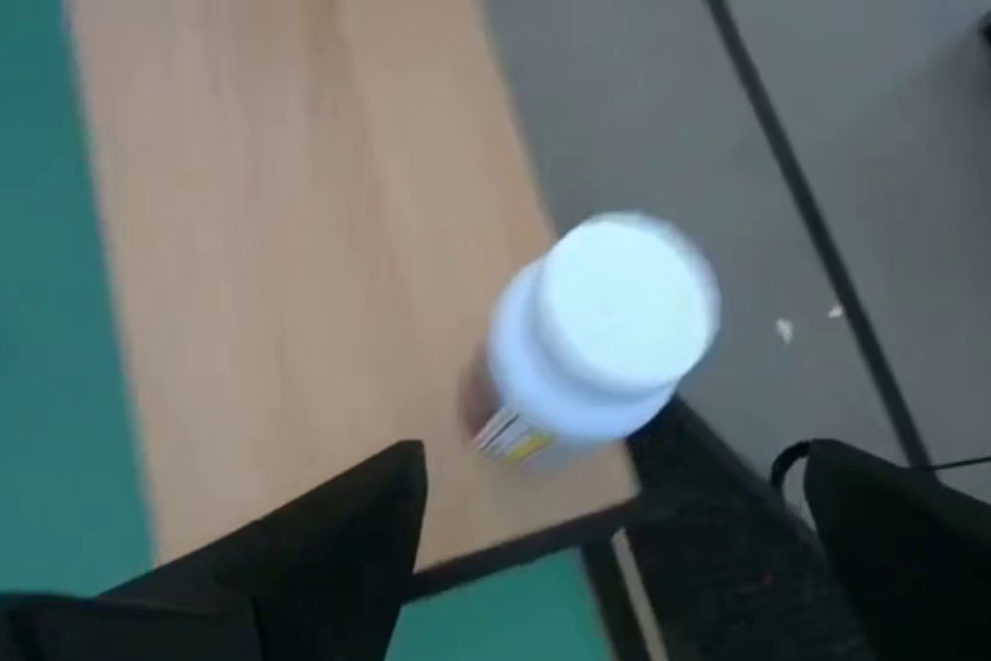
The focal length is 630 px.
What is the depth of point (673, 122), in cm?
155.8
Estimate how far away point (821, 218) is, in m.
1.59
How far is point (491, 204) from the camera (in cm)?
32.8
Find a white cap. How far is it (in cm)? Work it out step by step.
Pixel: (626, 296)
Edges: (561, 239), (691, 369)
Size in the image = √((691 - 561)² + (369 - 239)²) = 184 px
Real size ≈ 5.0 cm
Distance from the camera = focal length × real size / size in the image = 630 × 5.0 / 184 = 17.1 cm
